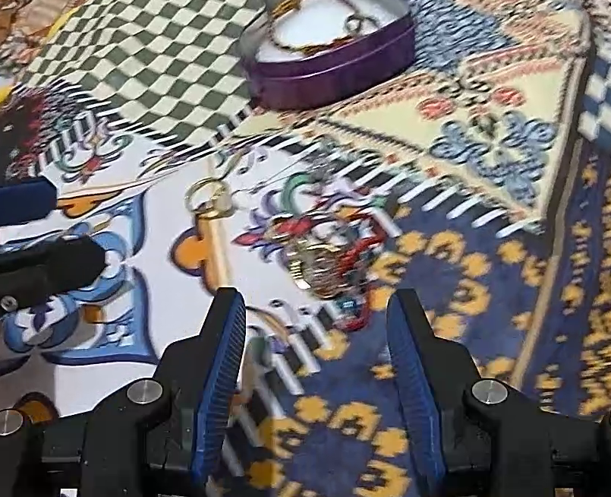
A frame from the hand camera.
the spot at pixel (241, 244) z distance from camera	177 mm
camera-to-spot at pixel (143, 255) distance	174 mm
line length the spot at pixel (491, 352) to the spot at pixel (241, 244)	98 mm
